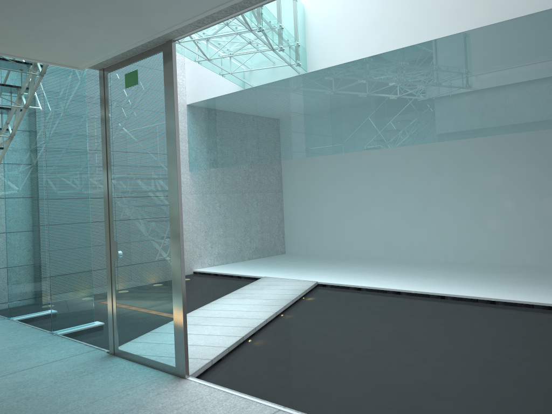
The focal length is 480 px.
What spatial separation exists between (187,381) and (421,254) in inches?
216

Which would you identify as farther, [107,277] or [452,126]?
[452,126]

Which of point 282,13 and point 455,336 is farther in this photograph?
point 282,13

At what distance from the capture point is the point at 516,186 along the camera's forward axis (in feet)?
21.7

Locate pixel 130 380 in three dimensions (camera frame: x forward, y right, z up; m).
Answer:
(2.86, -0.87, -1.14)

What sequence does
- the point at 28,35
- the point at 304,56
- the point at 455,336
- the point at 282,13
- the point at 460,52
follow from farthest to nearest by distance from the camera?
the point at 304,56 → the point at 282,13 → the point at 460,52 → the point at 455,336 → the point at 28,35

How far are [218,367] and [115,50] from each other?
84.5 inches

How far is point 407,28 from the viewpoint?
17.0 ft

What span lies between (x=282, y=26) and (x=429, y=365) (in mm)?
3693

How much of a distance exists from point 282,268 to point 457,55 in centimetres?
400

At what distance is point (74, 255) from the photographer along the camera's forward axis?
148 inches

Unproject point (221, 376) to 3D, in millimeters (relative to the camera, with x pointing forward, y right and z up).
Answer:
(3028, -343, -1180)

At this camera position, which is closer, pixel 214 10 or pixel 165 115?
pixel 214 10

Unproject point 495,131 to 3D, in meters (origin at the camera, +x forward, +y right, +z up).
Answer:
(4.61, 2.11, 0.57)

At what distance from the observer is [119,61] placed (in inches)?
129

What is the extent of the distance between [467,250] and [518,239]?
2.38 feet

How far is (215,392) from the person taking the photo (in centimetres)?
263

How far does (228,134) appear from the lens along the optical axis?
277 inches

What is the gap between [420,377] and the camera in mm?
2869

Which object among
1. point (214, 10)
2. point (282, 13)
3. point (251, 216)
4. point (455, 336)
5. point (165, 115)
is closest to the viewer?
point (214, 10)

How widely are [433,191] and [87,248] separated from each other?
5.40 m

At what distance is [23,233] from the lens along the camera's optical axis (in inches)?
173

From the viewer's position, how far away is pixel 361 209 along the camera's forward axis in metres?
8.21
